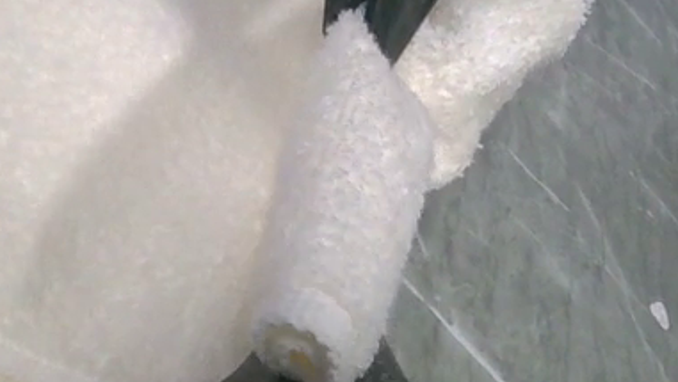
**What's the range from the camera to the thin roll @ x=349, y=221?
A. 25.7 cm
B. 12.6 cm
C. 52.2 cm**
B

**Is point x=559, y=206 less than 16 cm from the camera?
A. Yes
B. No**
B

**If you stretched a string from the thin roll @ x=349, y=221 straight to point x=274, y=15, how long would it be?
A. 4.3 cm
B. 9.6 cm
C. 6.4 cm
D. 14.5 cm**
B

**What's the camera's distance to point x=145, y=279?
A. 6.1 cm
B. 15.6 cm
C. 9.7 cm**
B

